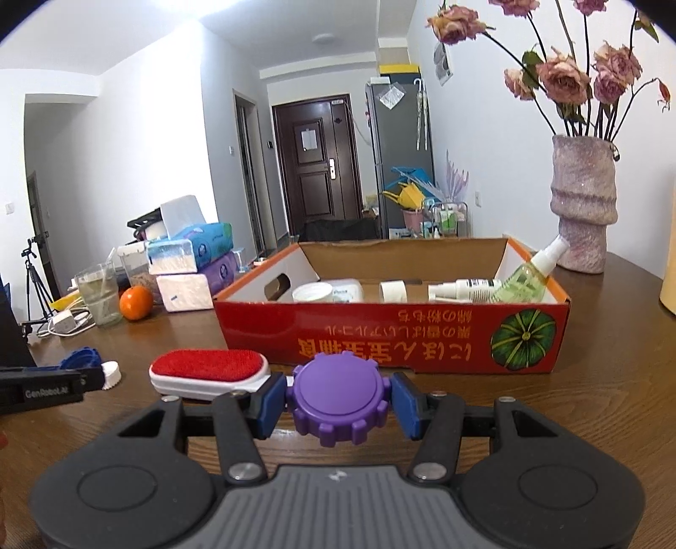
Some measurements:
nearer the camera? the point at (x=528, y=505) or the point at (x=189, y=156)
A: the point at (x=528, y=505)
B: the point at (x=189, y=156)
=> A
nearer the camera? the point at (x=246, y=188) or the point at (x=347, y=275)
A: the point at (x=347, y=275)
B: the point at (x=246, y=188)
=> A
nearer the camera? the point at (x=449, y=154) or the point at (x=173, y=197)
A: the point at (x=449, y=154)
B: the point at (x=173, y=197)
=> A
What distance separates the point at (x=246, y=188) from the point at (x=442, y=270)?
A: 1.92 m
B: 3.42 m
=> B
